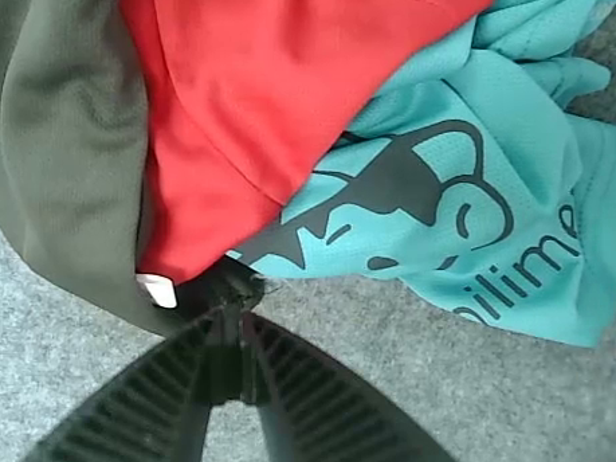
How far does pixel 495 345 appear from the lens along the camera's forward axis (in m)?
0.243

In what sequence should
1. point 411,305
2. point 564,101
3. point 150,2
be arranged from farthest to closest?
point 411,305 → point 564,101 → point 150,2

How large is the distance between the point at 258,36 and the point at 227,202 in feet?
0.165

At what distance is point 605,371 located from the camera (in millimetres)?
241

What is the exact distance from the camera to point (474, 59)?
181 millimetres

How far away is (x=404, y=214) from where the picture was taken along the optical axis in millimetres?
188

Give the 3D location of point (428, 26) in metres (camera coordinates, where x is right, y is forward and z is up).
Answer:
(0.034, 0.172, 0.058)

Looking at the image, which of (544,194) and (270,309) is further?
(270,309)

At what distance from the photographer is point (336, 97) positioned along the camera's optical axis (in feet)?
0.568

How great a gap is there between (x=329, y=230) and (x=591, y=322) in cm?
9.2

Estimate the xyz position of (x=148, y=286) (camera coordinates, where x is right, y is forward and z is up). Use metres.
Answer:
(-0.050, 0.189, -0.018)

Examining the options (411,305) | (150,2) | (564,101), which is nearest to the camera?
(150,2)

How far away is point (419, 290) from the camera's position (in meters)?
0.231

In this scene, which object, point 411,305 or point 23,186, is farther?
point 411,305

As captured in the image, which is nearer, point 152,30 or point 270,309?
point 152,30

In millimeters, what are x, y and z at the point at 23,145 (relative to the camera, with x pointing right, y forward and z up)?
(-86, 179, 26)

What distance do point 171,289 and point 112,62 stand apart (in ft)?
0.233

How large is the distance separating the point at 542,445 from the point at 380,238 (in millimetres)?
121

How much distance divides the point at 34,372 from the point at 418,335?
169mm

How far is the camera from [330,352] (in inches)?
9.83

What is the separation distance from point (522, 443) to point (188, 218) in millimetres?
161

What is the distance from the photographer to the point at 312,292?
0.808 feet

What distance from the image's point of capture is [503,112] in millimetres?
181
